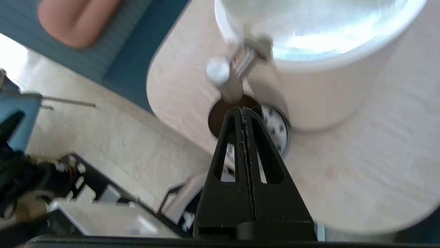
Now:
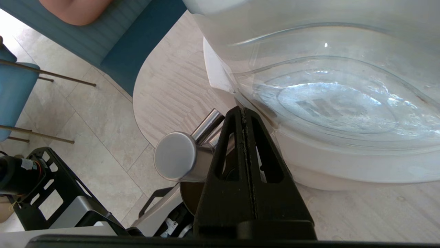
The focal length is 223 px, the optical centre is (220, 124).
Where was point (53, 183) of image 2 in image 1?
[84, 181]
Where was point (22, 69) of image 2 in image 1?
[26, 98]
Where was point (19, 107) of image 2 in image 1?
[27, 134]
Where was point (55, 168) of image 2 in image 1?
[83, 169]
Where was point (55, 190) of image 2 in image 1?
[86, 185]
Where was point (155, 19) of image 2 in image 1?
[147, 33]
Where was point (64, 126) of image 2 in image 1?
[70, 149]
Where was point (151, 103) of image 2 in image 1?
[164, 94]
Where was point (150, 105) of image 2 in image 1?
[163, 96]
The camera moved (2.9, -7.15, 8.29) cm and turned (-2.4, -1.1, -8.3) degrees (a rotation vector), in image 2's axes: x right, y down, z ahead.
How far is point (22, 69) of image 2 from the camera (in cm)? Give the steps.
Match in image 1: (26, 98)
Lens distortion: small
Corrected for the turn = (26, 98) rotated by (2.4, 1.1, 8.3) degrees = (38, 62)
Parallax in x = 38 - 22 = 16 px
Pixels from centre = 38 - 220 = -182 px
Depth = (focal length * move right - pixels from centre * move ahead) / parallax = (223 * 2.9 - (-182) * 8.29) / 16 = (646.7 - (-1508.78)) / 16 = 2155.48 / 16 = 134.7 cm
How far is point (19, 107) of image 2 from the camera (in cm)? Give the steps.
Match in image 1: (27, 134)
Lens distortion: small
Corrected for the turn = (27, 134) rotated by (2.4, 1.1, 8.3) degrees = (35, 97)
Parallax in x = 35 - 19 = 16 px
Pixels from centre = 35 - 220 = -185 px
Depth = (focal length * move right - pixels from centre * move ahead) / parallax = (223 * 2.9 - (-185) * 8.29) / 16 = (646.7 - (-1533.65)) / 16 = 2180.35 / 16 = 136.3 cm
